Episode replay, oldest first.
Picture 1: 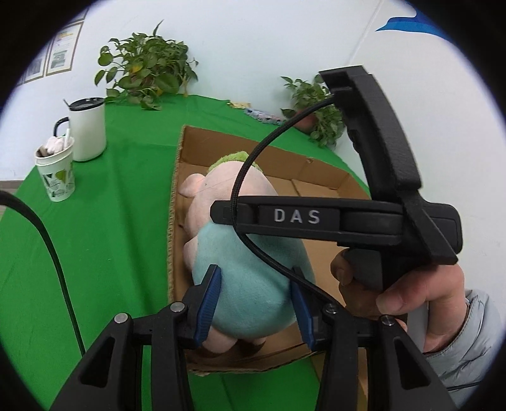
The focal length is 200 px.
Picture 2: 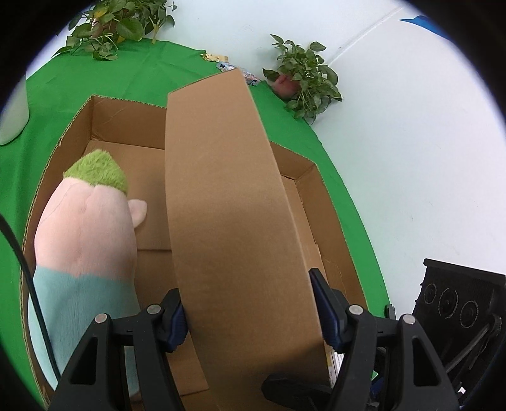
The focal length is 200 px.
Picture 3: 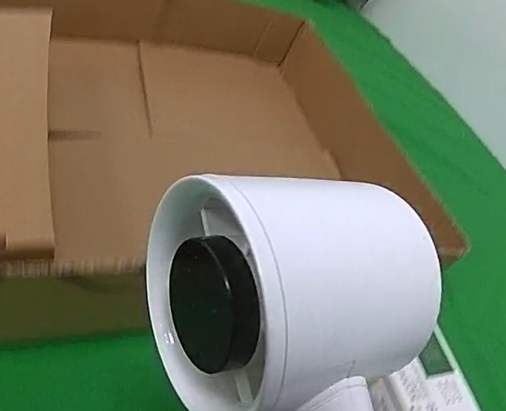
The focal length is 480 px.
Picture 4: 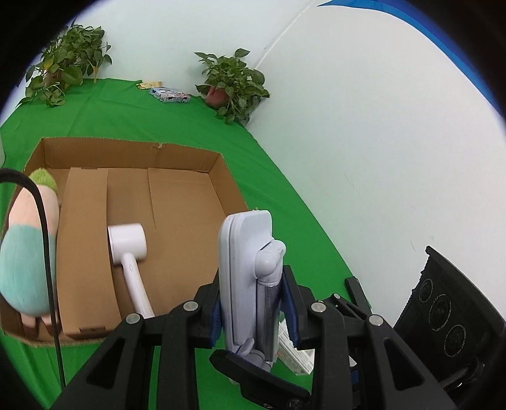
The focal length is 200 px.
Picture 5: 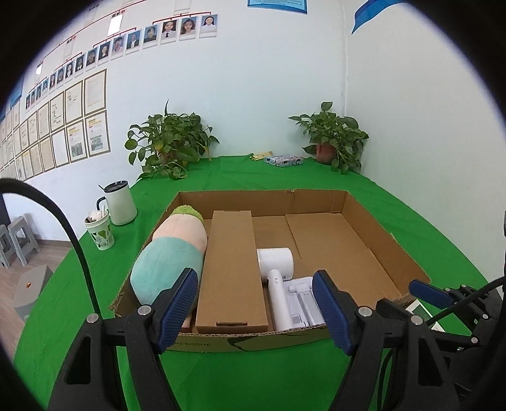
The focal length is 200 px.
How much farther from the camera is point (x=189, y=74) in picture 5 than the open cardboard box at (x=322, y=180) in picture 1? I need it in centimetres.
43 cm.
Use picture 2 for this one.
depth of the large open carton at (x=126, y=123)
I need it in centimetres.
21 cm.
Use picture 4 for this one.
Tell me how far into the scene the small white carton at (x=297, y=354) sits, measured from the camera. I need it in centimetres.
29 cm.
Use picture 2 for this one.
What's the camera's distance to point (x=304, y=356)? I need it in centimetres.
7 cm.
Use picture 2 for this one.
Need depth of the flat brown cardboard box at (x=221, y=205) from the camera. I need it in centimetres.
9 cm.
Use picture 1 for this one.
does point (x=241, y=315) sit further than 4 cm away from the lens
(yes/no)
Yes.
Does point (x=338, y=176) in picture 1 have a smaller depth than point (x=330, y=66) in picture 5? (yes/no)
Yes.
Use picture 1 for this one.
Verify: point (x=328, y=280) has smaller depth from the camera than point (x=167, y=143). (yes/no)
Yes.
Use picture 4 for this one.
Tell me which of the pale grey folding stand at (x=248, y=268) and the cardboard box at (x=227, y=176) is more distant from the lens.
The cardboard box.
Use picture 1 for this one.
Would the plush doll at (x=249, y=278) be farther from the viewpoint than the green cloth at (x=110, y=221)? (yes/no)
No.
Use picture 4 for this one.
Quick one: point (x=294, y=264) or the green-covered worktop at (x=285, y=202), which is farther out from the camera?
The green-covered worktop at (x=285, y=202).
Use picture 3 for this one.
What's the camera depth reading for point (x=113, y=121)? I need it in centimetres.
39 cm.
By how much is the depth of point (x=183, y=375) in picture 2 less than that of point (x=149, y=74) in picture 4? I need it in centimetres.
59 cm.
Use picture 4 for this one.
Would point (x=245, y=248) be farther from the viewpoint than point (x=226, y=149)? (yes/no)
No.
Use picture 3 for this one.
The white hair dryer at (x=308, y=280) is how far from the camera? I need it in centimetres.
9 cm.
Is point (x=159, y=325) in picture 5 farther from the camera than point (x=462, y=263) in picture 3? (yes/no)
No.
